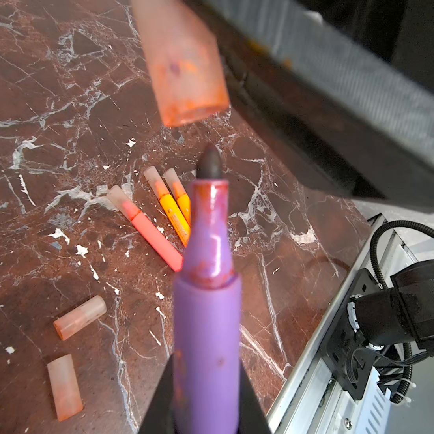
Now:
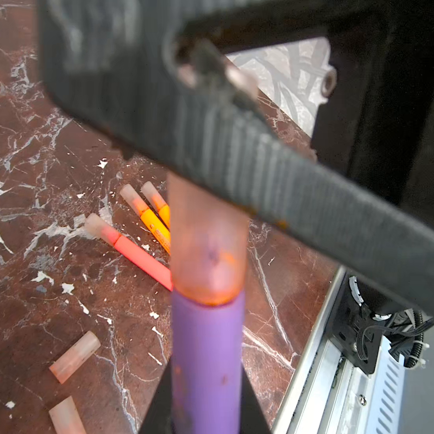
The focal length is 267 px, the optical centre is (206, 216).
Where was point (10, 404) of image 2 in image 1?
[10, 349]
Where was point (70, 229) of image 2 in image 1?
[92, 196]
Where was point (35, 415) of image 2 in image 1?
[32, 366]
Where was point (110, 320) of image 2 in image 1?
[117, 290]
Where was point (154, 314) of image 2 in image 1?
[159, 295]
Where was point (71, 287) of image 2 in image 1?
[85, 250]
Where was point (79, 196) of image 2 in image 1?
[105, 167]
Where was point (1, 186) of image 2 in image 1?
[33, 141]
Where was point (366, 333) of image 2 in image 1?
[356, 354]
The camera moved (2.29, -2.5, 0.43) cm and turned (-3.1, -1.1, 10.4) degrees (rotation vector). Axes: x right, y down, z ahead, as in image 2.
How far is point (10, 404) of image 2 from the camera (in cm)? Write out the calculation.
Same point in image 1: (10, 349)
Lens distortion: small, but non-square pixels can throw off triangulation
Estimated depth ≈ 18.8 cm
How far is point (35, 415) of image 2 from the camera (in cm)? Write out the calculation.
Same point in image 1: (32, 366)
Lens distortion: small, but non-square pixels can throw off triangulation
Estimated depth ≈ 19.1 cm
